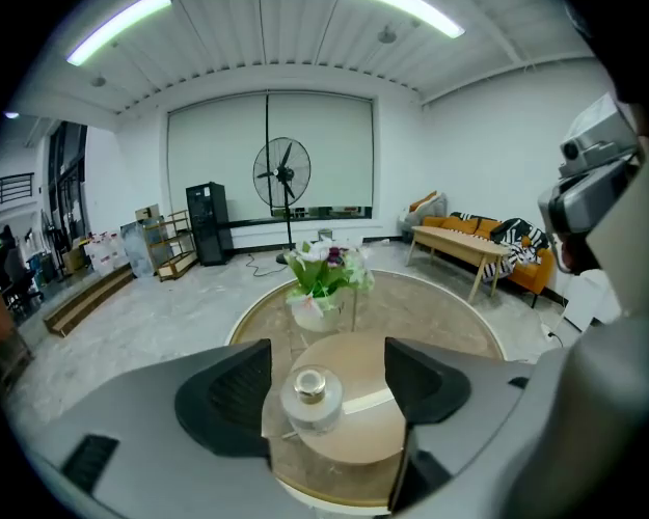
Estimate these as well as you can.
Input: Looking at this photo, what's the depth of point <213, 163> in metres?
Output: 1.98 metres from the camera.
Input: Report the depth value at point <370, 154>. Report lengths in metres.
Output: Looks like 2.42 metres.
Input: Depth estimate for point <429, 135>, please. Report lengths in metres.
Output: 2.19 metres.
